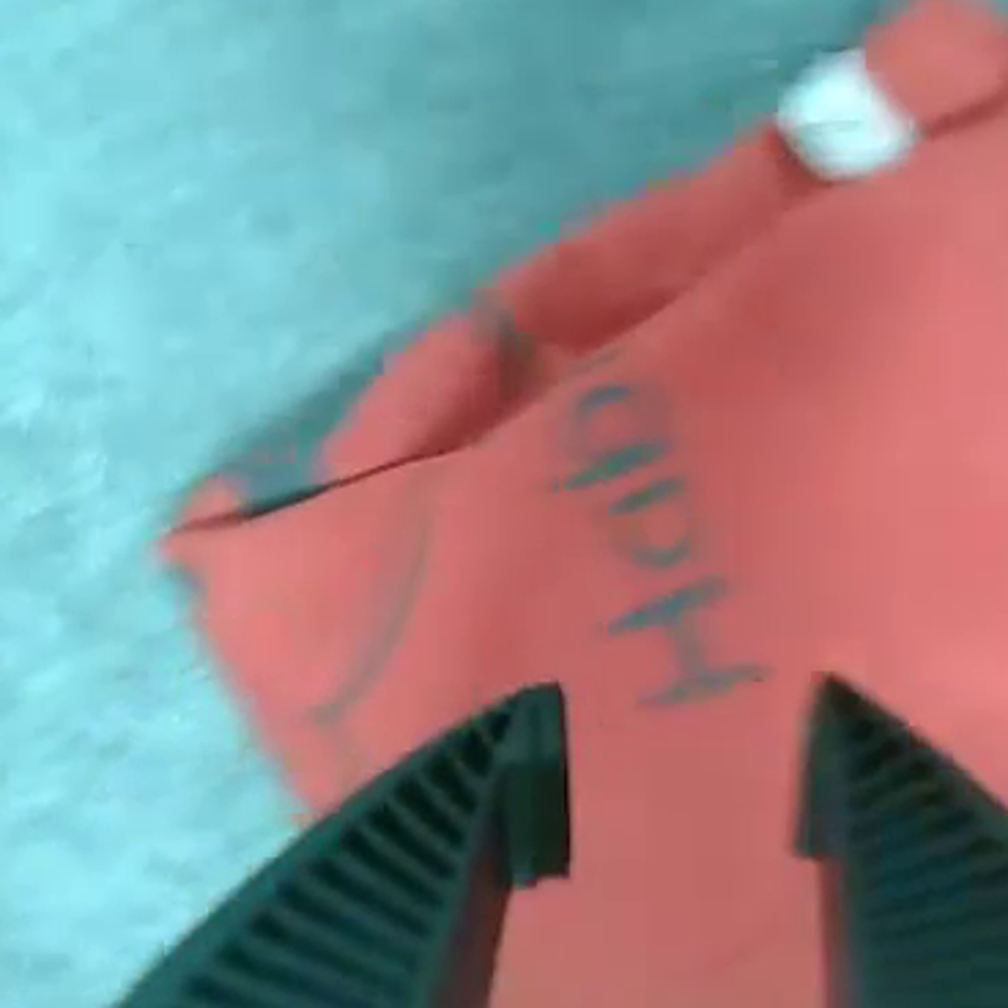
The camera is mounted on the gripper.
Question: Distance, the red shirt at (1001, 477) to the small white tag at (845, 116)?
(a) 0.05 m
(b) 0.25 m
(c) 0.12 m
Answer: a

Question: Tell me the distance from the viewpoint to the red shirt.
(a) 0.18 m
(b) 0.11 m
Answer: a

